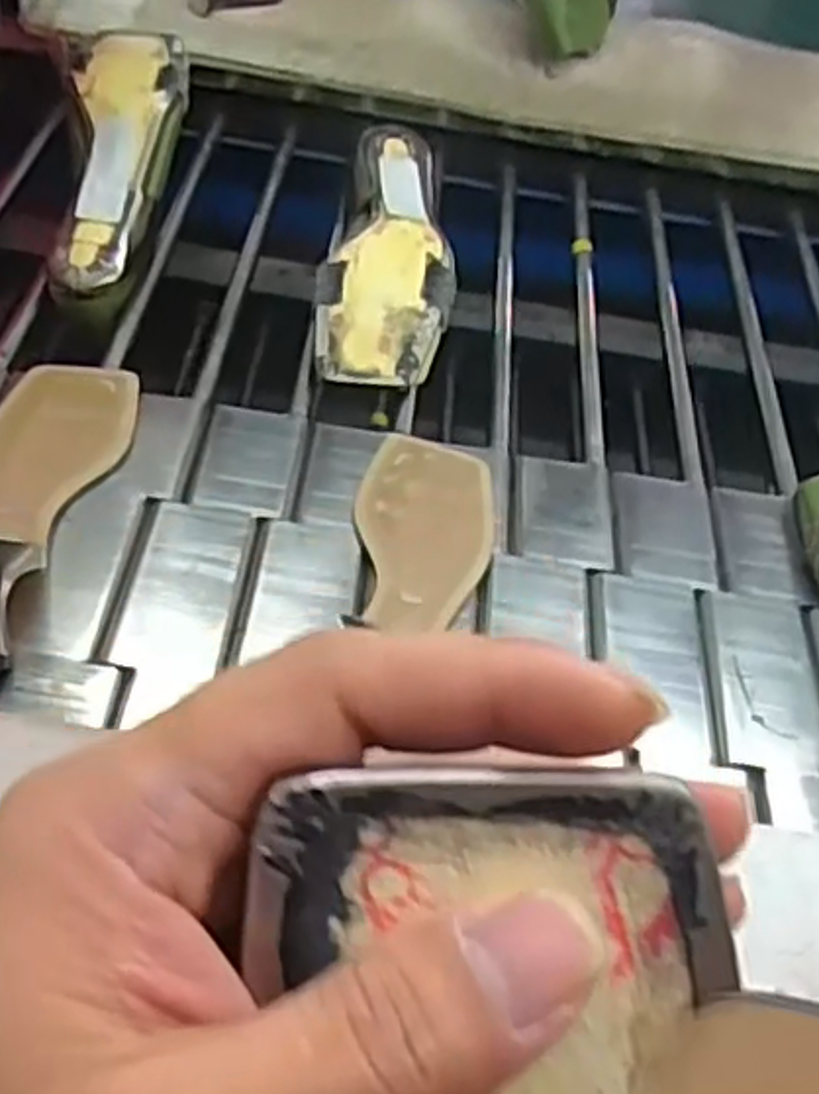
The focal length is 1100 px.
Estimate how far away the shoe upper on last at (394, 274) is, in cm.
76.4
